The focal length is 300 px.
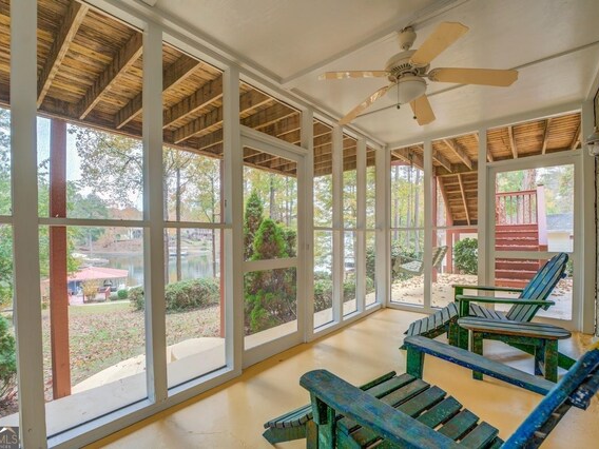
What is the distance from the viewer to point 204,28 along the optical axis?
2.19 meters

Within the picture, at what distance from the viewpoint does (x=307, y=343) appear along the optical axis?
3.38m

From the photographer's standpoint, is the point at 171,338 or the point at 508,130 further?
the point at 508,130

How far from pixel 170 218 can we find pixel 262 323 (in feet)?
4.72

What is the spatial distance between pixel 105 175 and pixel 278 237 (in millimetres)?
1710

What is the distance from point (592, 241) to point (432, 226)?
1738 mm

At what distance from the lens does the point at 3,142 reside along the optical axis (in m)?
1.52

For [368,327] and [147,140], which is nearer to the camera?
[147,140]

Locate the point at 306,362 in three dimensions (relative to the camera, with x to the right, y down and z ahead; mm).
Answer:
(61, 1333, 2869)

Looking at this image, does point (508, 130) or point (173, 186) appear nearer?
point (173, 186)

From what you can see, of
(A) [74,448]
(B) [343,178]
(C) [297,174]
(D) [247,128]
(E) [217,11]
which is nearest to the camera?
(A) [74,448]

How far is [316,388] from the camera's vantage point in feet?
3.73

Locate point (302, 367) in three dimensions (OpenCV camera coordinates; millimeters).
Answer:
(20, 1331, 2758)

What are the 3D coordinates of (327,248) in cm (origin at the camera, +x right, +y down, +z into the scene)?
(35, 31, 381)

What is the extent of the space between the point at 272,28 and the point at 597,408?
3.61m

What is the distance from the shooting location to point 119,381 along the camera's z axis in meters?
2.06

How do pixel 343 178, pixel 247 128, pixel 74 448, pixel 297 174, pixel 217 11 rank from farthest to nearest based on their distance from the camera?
pixel 343 178, pixel 297 174, pixel 247 128, pixel 217 11, pixel 74 448

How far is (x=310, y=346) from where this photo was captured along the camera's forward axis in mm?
3289

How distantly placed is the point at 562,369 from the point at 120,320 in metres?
3.67

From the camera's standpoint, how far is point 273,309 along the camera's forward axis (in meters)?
3.14

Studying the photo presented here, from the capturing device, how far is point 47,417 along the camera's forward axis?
171 cm

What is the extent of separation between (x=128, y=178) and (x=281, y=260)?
1.68 metres

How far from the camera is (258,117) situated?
297cm
